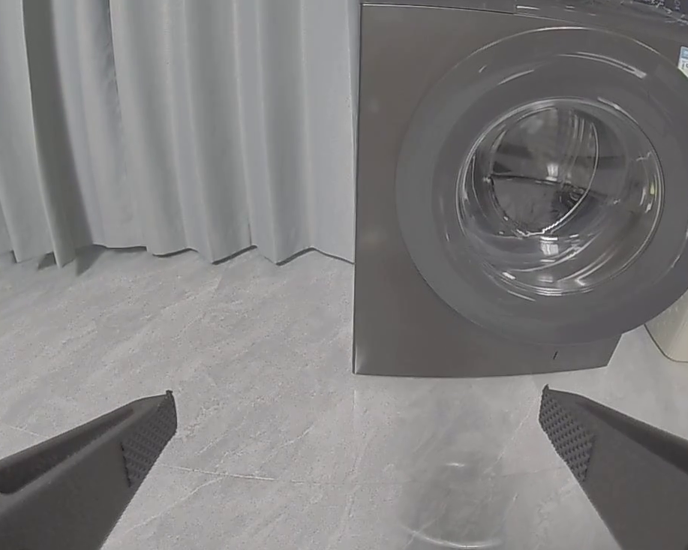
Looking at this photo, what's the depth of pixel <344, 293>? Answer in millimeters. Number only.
1113
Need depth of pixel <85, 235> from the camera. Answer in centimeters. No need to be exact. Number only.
114
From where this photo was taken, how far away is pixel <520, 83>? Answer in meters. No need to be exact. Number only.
0.43
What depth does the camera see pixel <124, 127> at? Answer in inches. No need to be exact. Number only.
39
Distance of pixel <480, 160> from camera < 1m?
Yes.
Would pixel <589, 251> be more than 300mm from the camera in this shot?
Yes.
